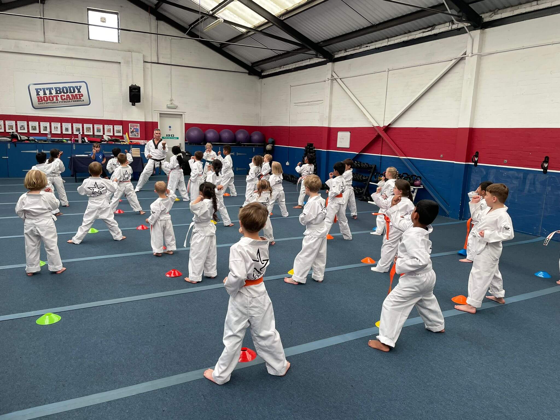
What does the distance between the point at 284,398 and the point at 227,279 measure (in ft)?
3.62

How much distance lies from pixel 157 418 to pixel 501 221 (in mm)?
4399

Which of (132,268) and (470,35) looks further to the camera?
(470,35)

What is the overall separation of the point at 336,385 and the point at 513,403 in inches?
58.6

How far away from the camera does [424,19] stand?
10586 mm

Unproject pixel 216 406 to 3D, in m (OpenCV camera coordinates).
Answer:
(-0.50, 1.57, 3.01)

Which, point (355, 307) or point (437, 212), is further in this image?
point (355, 307)

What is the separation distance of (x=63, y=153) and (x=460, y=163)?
559 inches

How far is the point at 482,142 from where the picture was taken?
9953mm

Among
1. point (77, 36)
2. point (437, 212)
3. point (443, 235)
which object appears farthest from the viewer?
point (77, 36)

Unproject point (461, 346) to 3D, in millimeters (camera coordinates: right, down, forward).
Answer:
(1961, 1474, 4074)

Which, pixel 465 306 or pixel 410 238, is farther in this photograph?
pixel 465 306

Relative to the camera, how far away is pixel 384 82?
12.5 metres

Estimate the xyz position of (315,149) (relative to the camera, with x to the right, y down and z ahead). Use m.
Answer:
(1.51, -2.55, 16.03)

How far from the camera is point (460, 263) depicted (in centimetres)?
686

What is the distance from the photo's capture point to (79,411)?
2.88m

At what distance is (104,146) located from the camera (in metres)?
15.3

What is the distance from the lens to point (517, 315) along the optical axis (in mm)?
4875

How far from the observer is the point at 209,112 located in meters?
18.6

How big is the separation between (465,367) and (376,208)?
8517 mm

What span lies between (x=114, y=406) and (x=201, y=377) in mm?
721

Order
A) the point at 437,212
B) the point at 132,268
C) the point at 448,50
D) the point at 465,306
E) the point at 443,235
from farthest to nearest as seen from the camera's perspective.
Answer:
the point at 448,50, the point at 443,235, the point at 132,268, the point at 465,306, the point at 437,212

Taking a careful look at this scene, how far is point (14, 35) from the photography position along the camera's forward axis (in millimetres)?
14602
